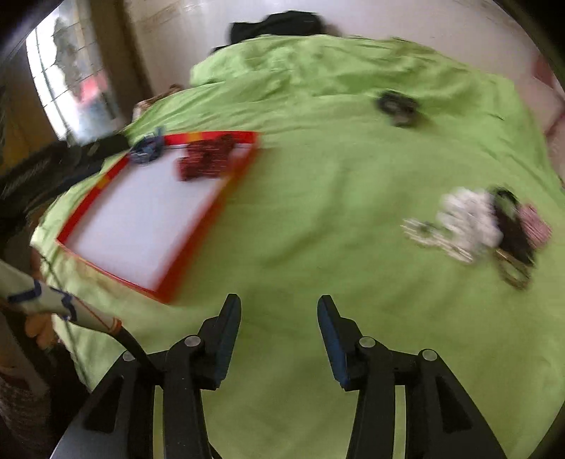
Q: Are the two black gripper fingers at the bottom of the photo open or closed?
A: Open, with a gap between
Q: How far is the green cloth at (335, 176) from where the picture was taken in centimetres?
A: ~25 cm.
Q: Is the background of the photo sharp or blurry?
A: Rather blurry
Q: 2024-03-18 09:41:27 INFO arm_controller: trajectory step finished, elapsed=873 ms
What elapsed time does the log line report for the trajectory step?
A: The log line reports an elapsed time of 873 ms.
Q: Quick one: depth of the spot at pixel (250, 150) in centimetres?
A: ~26 cm.
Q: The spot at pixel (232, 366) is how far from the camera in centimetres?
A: ~14 cm.
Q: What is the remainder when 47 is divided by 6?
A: The remainder is 5
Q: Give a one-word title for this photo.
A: Tidying
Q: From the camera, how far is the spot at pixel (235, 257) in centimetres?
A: ~20 cm.
